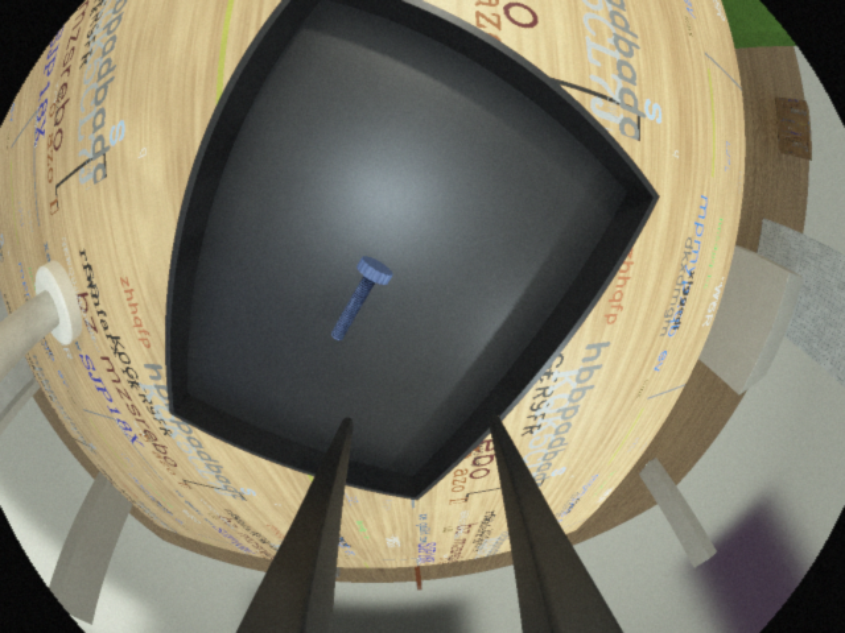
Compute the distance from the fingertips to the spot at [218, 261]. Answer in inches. 6.0 in
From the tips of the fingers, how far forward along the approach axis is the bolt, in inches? 1.8 in
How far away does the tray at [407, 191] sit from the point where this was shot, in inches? 5.6 in
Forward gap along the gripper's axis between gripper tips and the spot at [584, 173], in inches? 3.1 in
